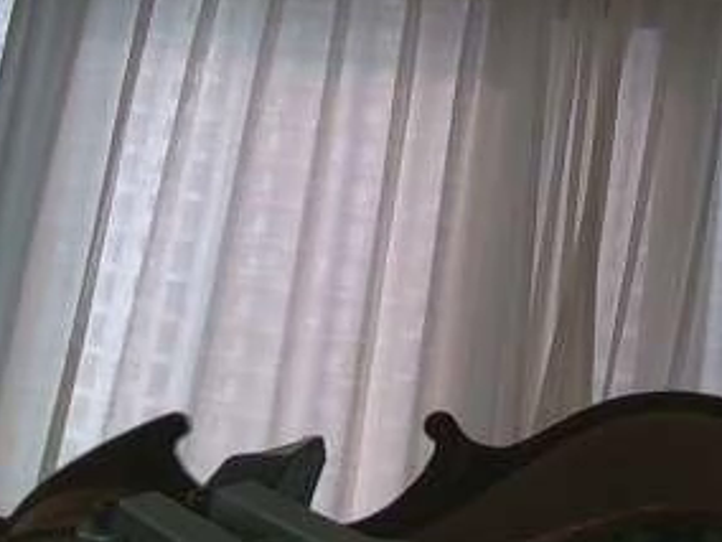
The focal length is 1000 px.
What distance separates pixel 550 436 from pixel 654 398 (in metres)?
0.223

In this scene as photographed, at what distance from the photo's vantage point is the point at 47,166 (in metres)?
2.928

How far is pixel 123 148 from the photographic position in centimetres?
289.1

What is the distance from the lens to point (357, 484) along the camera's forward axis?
8.608ft

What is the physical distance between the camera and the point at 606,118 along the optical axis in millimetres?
2641

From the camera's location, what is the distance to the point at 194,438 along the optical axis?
107.28 inches

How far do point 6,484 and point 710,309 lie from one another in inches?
75.36

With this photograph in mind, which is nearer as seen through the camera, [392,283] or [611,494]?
[611,494]

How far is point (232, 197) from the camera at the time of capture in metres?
2.809

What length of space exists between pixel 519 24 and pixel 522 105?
23.9 cm

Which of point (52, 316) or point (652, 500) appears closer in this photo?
point (652, 500)

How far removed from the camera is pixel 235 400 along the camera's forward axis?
2721 mm

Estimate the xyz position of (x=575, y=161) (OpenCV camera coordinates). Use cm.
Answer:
(58.1, -29.6, 264.2)

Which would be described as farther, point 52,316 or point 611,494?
point 52,316

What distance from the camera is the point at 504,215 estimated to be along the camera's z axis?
2660 mm

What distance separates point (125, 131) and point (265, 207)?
464mm

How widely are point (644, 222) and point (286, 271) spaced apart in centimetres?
97.4

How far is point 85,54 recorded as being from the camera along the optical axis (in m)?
2.962

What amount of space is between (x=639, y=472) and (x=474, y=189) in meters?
1.042

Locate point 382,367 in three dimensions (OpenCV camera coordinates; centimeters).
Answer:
(6.3, 25.3, 265.8)

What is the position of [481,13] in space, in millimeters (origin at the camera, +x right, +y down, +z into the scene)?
(340, -723, 2761)
